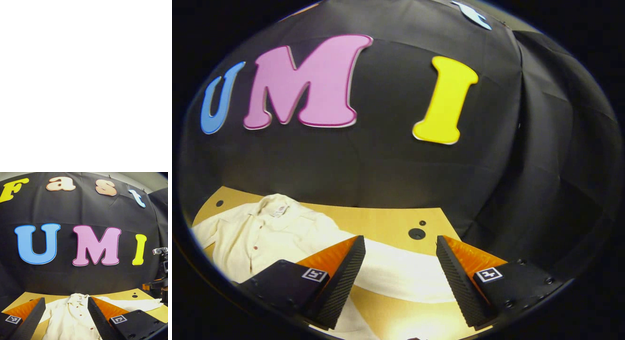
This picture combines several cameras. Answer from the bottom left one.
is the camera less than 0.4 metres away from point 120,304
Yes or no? no
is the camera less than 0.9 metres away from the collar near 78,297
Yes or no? yes
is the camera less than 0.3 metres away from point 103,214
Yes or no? no
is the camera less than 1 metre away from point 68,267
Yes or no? yes
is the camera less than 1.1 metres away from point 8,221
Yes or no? yes
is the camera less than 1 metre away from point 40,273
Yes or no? yes
